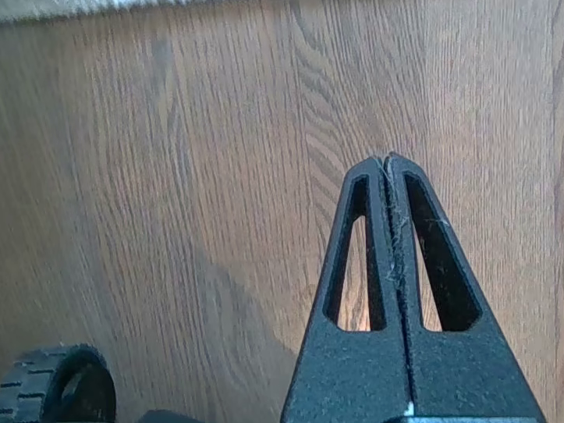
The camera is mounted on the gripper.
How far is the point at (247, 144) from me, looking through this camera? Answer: about 0.516 metres
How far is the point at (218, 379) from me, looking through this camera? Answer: about 0.586 metres
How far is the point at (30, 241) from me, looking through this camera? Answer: about 0.578 metres
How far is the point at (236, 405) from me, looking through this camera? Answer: about 0.590 metres
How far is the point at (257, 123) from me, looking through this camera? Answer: about 0.509 metres
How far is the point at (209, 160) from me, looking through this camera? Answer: about 0.526 metres
